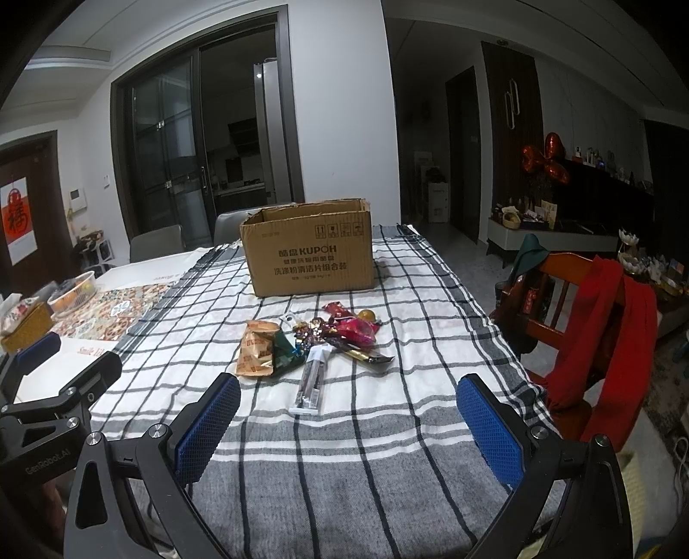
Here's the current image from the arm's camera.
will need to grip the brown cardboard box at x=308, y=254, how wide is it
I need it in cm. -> roughly 22.8 cm
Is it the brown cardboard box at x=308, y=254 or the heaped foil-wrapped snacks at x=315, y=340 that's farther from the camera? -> The brown cardboard box, it's more distant.
